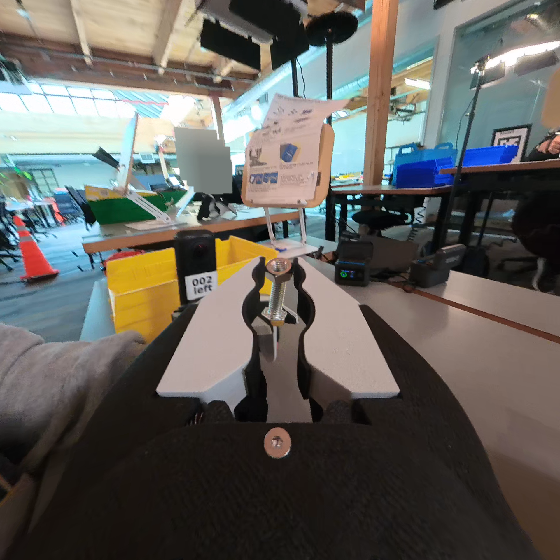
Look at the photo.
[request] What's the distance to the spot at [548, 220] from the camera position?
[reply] I'd estimate 1.184 metres.
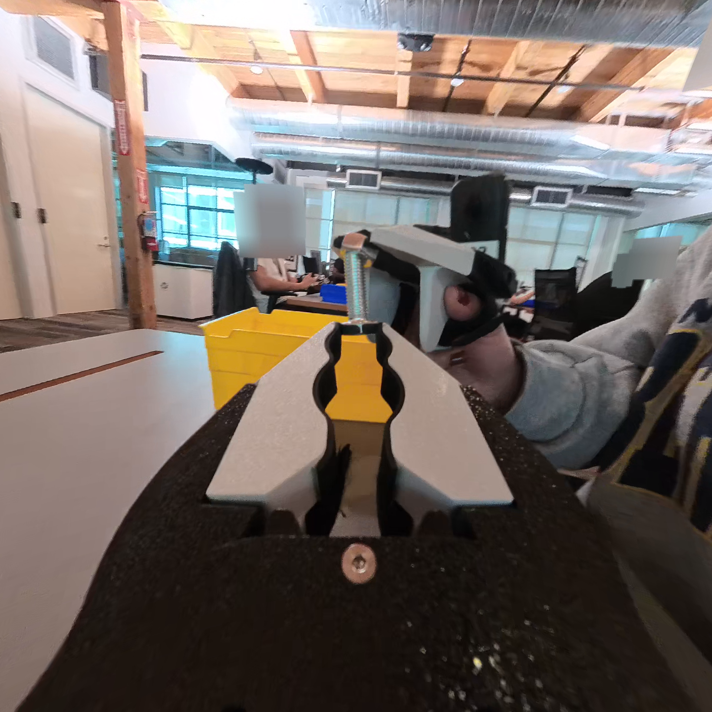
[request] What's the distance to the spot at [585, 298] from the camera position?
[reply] I'd estimate 1.837 metres.
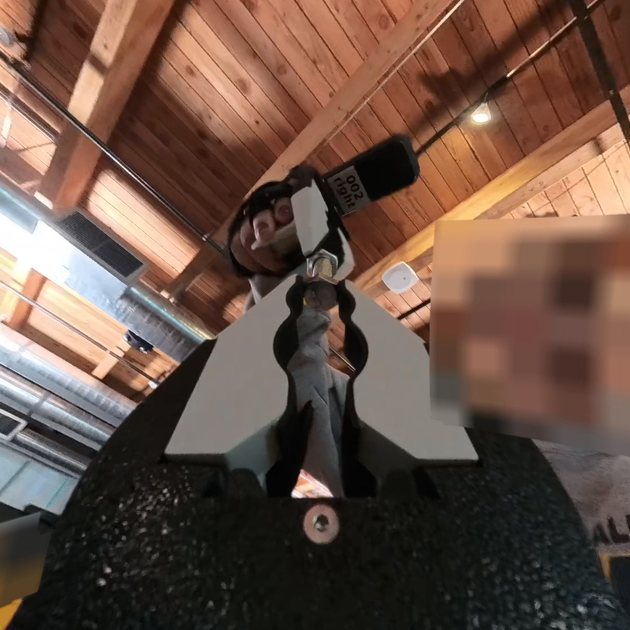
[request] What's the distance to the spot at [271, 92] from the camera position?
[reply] I'd estimate 2.250 metres.
